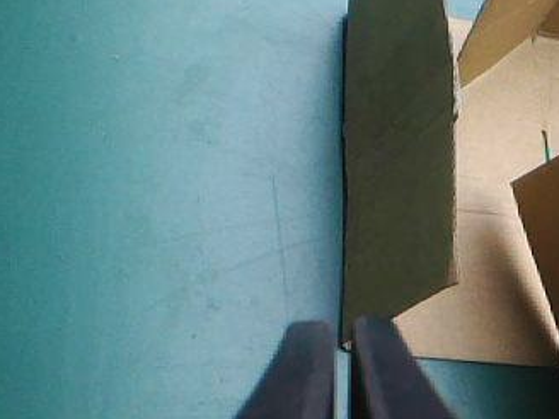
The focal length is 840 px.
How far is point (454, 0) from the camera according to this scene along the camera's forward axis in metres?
0.431

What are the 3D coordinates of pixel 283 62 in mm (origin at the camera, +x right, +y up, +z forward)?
(2, 71, 400)

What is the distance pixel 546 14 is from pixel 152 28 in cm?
19.2

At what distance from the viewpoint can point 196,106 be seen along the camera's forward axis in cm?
38.3

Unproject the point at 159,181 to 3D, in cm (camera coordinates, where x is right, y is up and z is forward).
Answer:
(-5.2, 1.2, 36.8)

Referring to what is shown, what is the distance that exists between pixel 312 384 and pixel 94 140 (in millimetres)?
289

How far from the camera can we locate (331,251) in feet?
1.207

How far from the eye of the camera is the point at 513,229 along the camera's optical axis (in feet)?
1.255

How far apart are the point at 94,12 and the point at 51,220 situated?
0.340 ft

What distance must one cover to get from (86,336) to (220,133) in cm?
10.5

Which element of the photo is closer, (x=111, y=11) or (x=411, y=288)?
(x=411, y=288)

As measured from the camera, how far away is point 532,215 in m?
0.346

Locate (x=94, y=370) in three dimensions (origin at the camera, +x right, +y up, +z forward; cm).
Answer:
(-7.0, -6.1, 33.4)

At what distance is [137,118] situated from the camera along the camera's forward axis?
377mm

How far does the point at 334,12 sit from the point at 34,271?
0.617 ft

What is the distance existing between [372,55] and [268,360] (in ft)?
0.446

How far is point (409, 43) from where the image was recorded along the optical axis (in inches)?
12.48

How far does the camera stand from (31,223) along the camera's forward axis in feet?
1.152

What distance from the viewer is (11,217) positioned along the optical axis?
35.1cm
